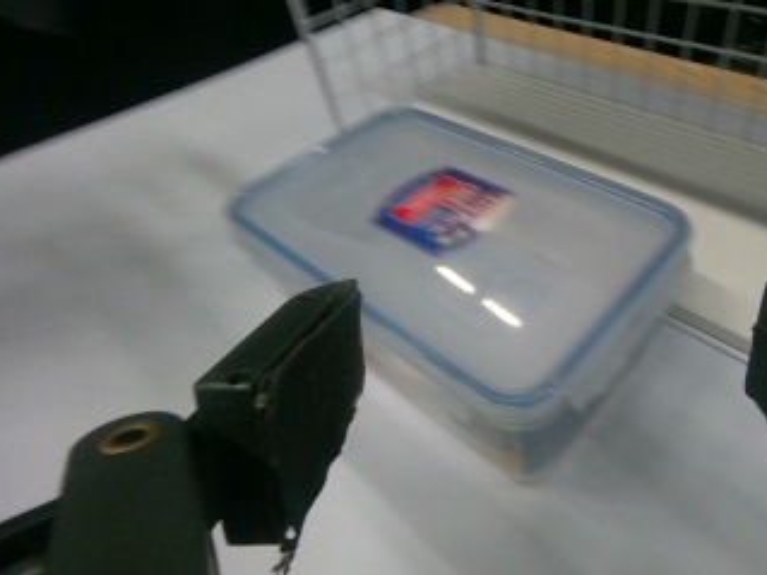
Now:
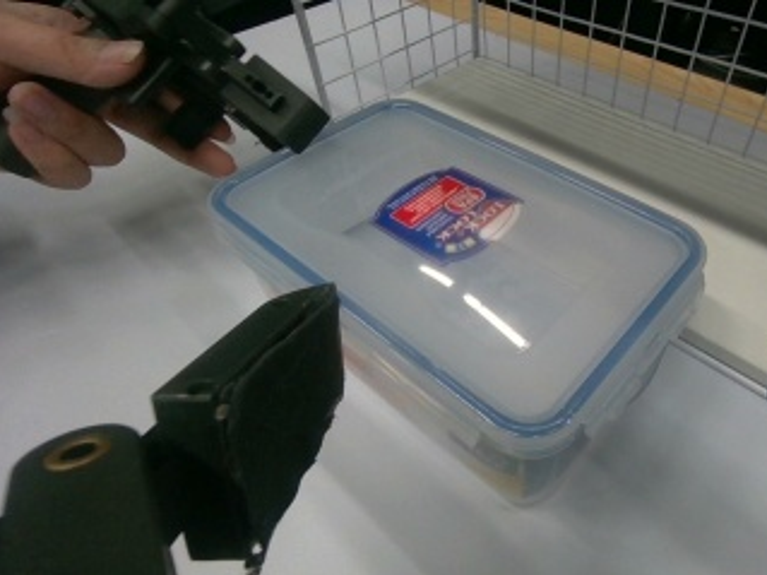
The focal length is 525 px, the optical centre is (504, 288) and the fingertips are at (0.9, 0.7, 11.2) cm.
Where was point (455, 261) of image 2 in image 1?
[449, 251]
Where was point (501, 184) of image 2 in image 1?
[495, 179]
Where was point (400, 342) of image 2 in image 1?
[397, 329]
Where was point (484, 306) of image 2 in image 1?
[477, 292]
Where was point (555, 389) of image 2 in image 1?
[543, 365]
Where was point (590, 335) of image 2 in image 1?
[576, 313]
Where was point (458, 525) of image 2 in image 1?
[465, 505]
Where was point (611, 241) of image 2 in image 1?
[599, 226]
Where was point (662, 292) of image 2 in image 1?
[649, 271]
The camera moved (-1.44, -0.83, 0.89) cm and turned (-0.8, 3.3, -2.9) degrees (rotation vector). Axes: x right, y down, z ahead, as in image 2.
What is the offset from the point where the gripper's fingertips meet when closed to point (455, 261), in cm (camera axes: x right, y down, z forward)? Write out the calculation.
Same point in image 1: (449, 251)
Lens distortion: small
Without the rotation = (449, 251) rotated by (0.8, -3.3, 2.9) degrees = (420, 240)
Shift in x = 420 − 455 = -35 px
Pixels from centre = 420 − 504 = -84 px
Depth = (focal length × move right − pixels from centre × move ahead) ÷ shift = (525 × (-1.44) − (-84) × 0.89) ÷ (-35) = (-756 − (-74.76)) ÷ (-35) = -681.24 ÷ (-35) = 19.5 cm
Right of the camera = (x − centre x) × depth ÷ focal length = (455 − 504) × 19.5 ÷ 525 = -1.8 cm
Down from the camera = (y − centre y) × depth ÷ focal length = (261 − 288) × 19.5 ÷ 525 = -1.0 cm
From the fingertips = (right, down, depth) − fingertips = (-1.8, -1.0, 19.5) − (0.9, 0.7, 11.2) = (-2.7, -1.7, 8.3) cm
Between the fingers? no
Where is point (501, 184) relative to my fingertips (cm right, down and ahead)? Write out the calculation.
Same point in image 1: (495, 179)
Lens distortion: small
Without the rotation = (495, 179) rotated by (0.8, -3.3, 2.9) degrees = (470, 170)
Shift in x = 470 − 501 = -31 px
Pixels from centre = 470 − 504 = -34 px
Depth = (focal length × move right − pixels from centre × move ahead) ÷ shift = (525 × (-1.44) − (-34) × 0.89) ÷ (-31) = (-756 − (-30.26)) ÷ (-31) = -725.74 ÷ (-31) = 23.4 cm
Right of the camera = (x − centre x) × depth ÷ focal length = (501 − 504) × 23.4 ÷ 525 = -0.1 cm
Down from the camera = (y − centre y) × depth ÷ focal length = (184 − 288) × 23.4 ÷ 525 = -4.6 cm
From the fingertips = (right, down, depth) − fingertips = (-0.1, -4.6, 23.4) − (0.9, 0.7, 11.2) = (-1.0, -5.3, 12.2) cm
Between the fingers? no
